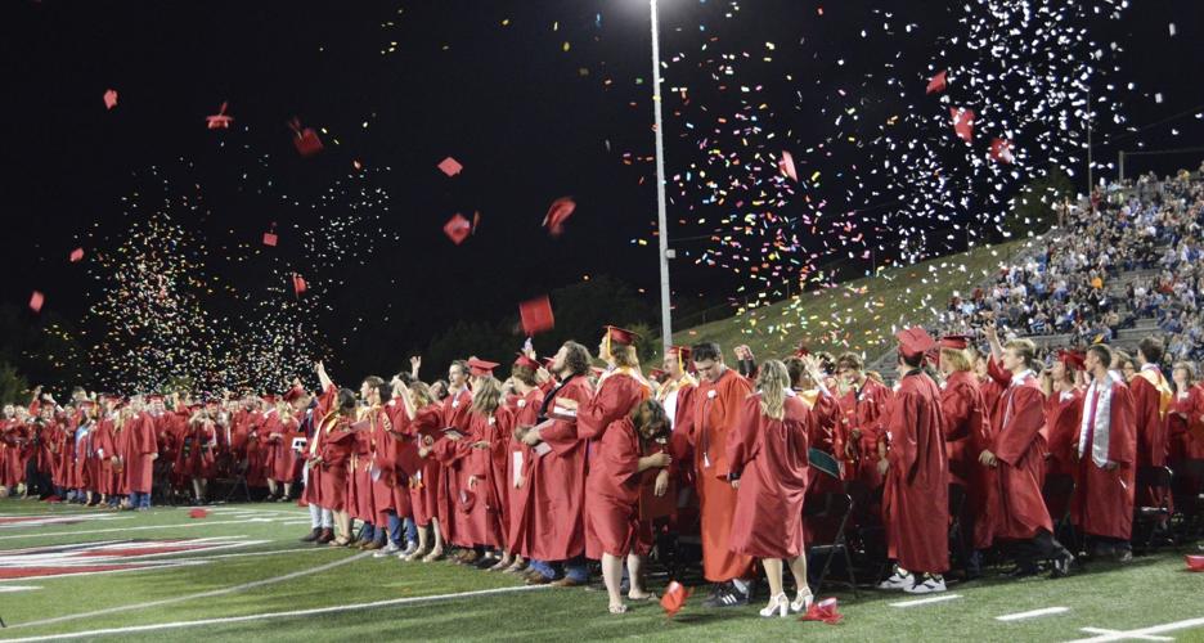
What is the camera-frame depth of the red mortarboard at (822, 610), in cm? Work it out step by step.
Edges: (805, 611), (842, 616)
Physical size across the line of sight: about 25.5 cm
Size in pixels = sqrt((842 - 805)^2 + (616 - 611)^2) = 37 px
Focal length: about 1200 px
Depth = focal length * physical size / size in pixels = 1200 * 25.5 / 37 = 827.0 cm
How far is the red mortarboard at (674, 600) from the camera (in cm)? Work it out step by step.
Edges: (681, 583), (666, 614)
Physical size across the line of sight: about 23.1 cm
Size in pixels = sqrt((681 - 666)^2 + (614 - 583)^2) = 34 px
Depth = focal length * physical size / size in pixels = 1200 * 23.1 / 34 = 815.3 cm
